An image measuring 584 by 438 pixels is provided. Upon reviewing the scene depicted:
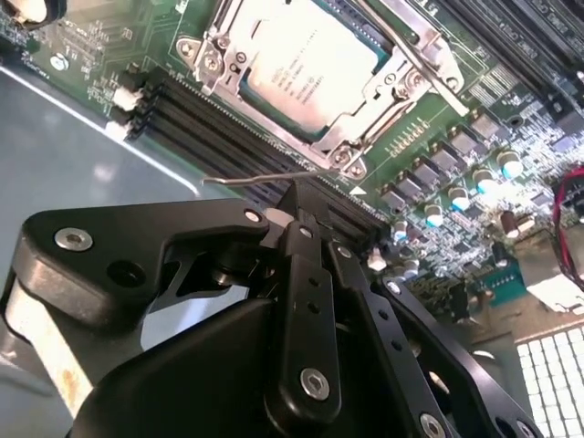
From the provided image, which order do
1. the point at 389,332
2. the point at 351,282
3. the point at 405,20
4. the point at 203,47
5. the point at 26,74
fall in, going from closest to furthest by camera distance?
the point at 389,332
the point at 351,282
the point at 405,20
the point at 203,47
the point at 26,74

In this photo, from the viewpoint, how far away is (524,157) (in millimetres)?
152

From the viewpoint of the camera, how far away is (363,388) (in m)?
0.075

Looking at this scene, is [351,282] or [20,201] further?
[20,201]

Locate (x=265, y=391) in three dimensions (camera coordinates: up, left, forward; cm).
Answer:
(-3.1, 0.5, 6.4)

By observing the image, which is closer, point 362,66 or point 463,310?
point 362,66

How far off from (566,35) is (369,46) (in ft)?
0.207

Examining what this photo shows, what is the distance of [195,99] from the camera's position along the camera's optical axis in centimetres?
16.7

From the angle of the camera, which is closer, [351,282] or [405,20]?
[351,282]

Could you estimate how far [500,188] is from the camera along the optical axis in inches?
6.46

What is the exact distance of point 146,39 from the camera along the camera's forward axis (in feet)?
0.506

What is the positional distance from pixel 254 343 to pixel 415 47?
0.383 ft

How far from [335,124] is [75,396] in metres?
0.129

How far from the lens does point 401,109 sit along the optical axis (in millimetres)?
146

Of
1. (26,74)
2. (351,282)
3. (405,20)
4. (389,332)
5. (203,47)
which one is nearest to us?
(389,332)

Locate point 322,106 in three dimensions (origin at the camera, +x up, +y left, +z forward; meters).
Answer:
(0.046, -0.013, 0.149)

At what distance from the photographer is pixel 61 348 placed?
0.062 m

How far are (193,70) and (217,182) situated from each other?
0.202ft

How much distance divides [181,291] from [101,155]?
0.115 meters

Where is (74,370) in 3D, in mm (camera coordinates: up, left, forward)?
(-26, 36, 60)

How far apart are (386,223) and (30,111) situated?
0.185m

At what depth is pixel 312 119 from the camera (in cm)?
15.4

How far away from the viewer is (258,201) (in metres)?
0.204
